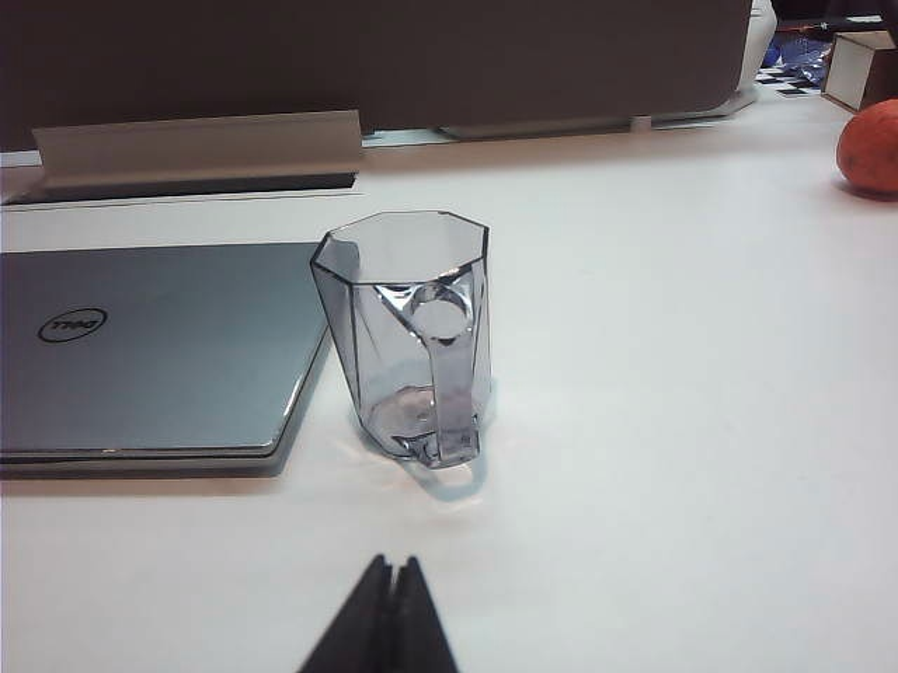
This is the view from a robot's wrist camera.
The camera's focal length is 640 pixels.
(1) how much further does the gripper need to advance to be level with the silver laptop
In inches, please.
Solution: Roughly 9.4 inches.
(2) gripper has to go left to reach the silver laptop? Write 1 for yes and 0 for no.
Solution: 1
